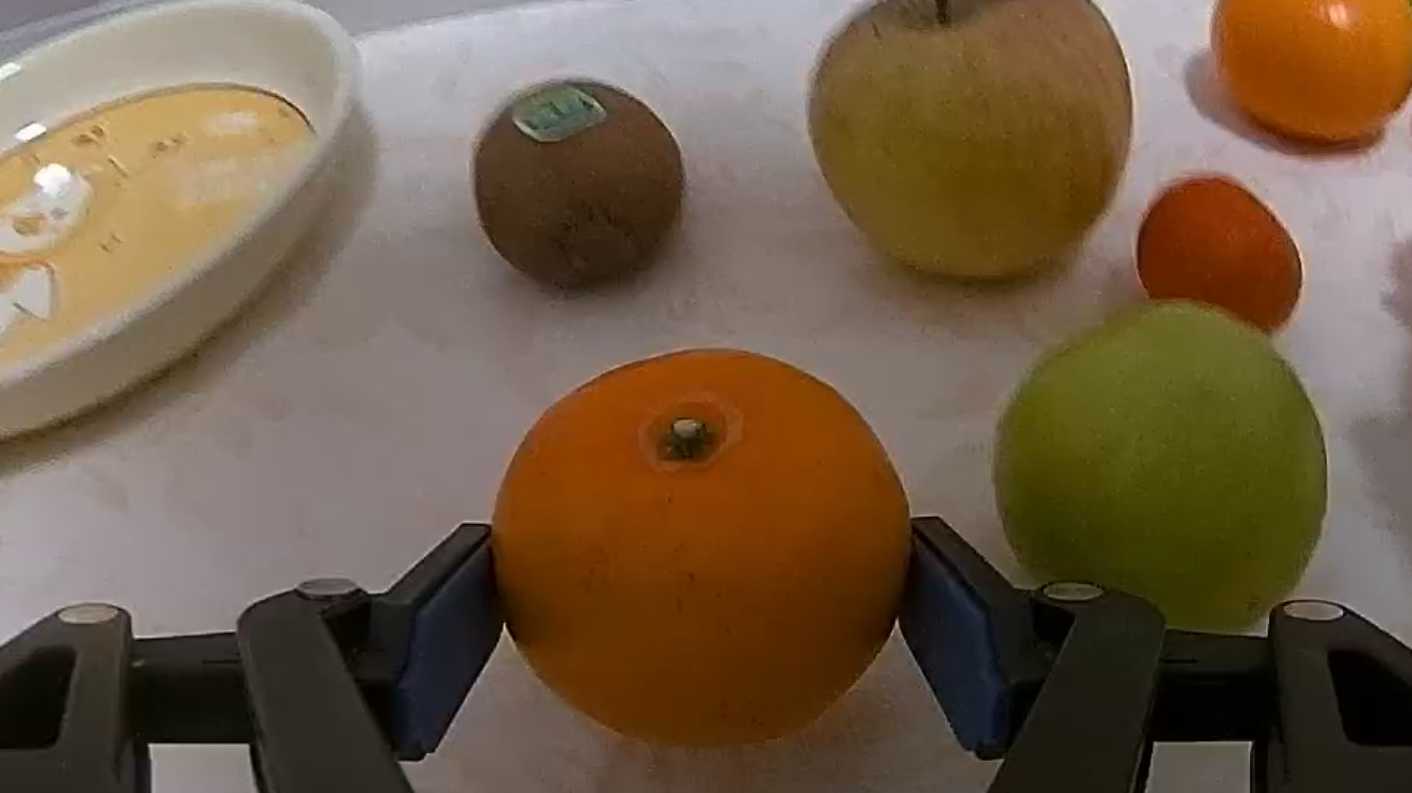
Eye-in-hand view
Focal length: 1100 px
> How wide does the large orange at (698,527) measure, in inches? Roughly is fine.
2in
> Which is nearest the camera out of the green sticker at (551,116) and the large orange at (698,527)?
The large orange
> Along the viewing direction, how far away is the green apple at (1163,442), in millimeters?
149mm
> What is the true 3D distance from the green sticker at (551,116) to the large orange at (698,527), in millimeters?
147mm
